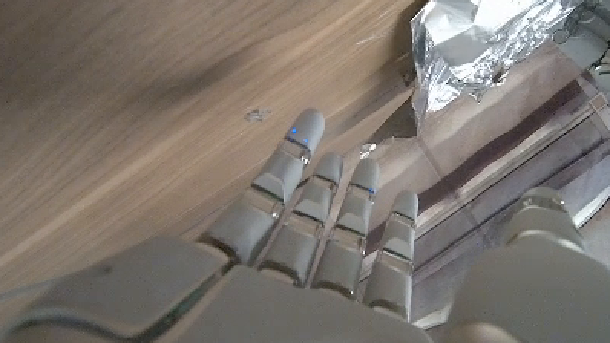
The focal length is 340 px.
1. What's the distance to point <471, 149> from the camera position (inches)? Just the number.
26.0
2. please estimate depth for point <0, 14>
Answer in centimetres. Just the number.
10.9
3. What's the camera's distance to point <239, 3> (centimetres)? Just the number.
15.2
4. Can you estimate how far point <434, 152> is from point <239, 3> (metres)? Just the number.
0.606
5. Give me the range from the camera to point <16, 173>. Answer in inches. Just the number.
6.9
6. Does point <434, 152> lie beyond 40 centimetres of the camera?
Yes
